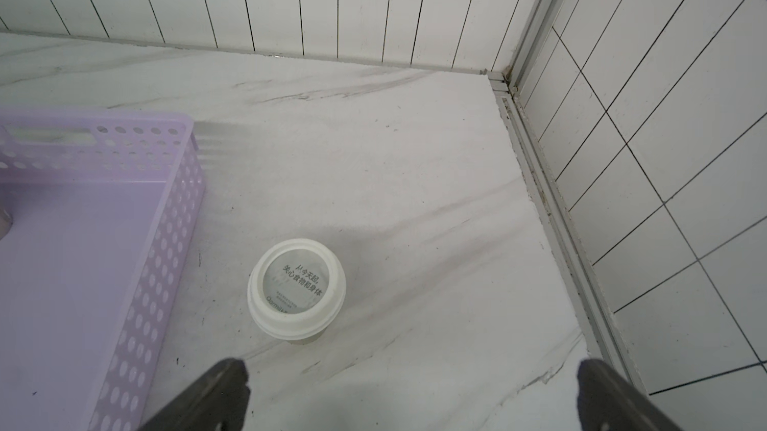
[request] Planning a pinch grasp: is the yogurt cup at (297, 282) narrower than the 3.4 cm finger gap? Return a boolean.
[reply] False
